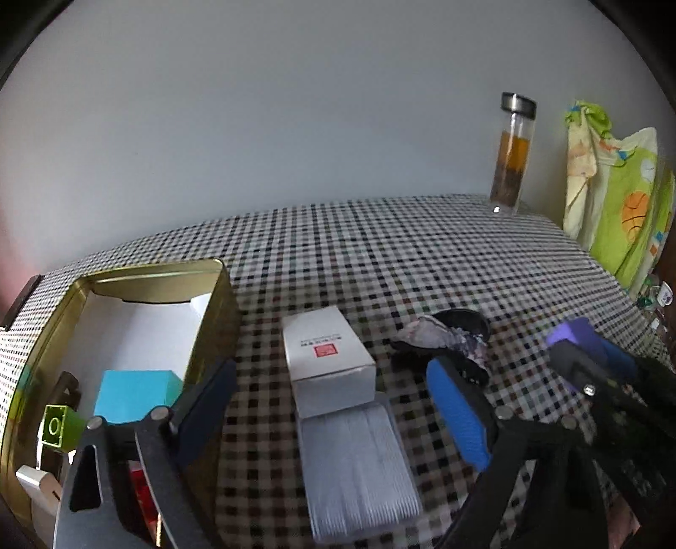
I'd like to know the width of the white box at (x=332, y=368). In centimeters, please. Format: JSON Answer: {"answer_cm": 3.9}
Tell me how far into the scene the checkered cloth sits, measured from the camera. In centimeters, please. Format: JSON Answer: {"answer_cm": 26.1}
